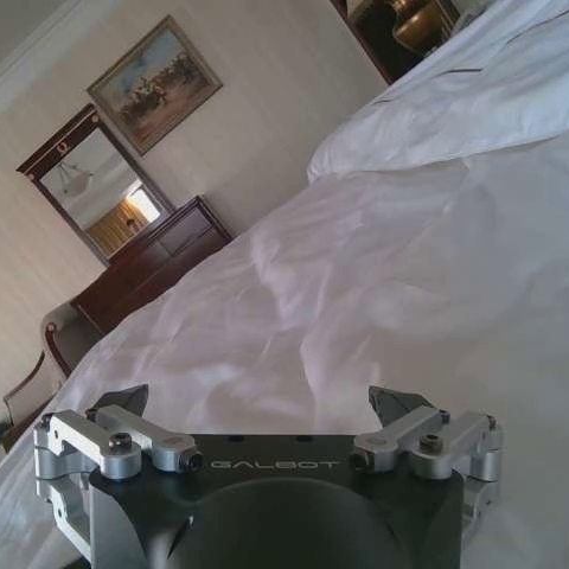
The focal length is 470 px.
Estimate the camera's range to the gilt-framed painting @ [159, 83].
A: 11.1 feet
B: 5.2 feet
A: 11.1 feet
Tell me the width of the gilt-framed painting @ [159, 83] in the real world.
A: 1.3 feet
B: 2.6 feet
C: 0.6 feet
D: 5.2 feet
B: 2.6 feet
